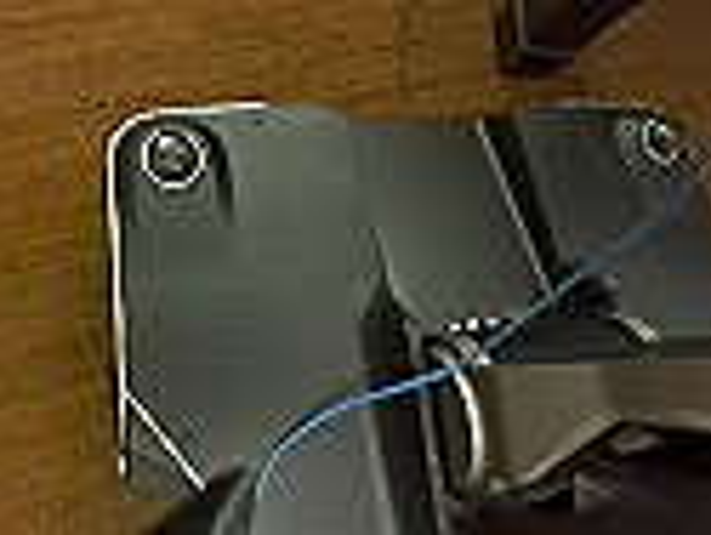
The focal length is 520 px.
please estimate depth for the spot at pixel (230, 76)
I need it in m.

Approx. 0.772 meters

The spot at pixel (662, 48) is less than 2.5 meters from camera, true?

Yes

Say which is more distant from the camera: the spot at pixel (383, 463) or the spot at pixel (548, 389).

The spot at pixel (383, 463)

